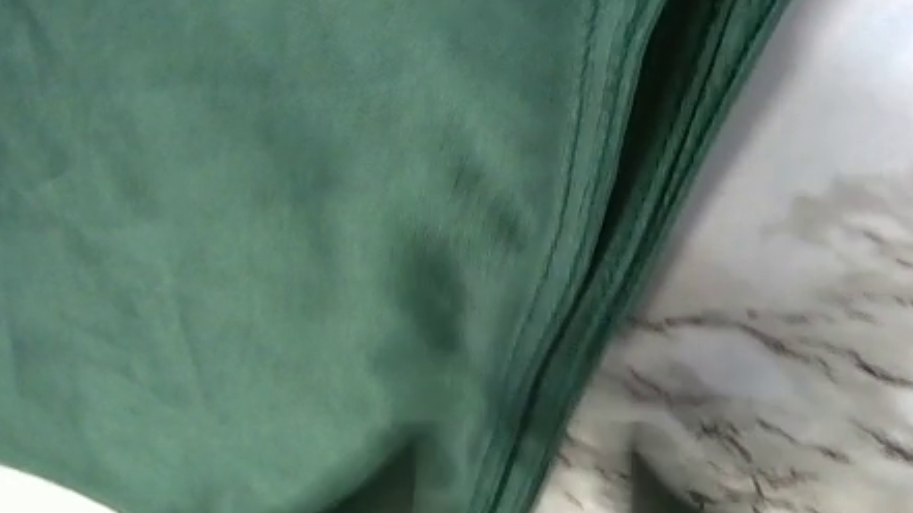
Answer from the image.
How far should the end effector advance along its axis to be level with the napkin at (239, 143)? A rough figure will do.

~0.04 metres

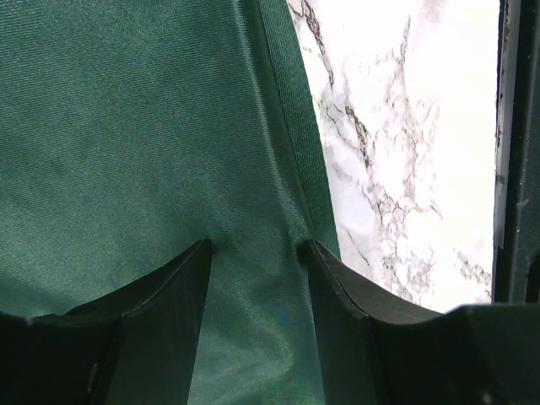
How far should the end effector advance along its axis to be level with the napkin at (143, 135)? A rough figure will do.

~0.02 metres

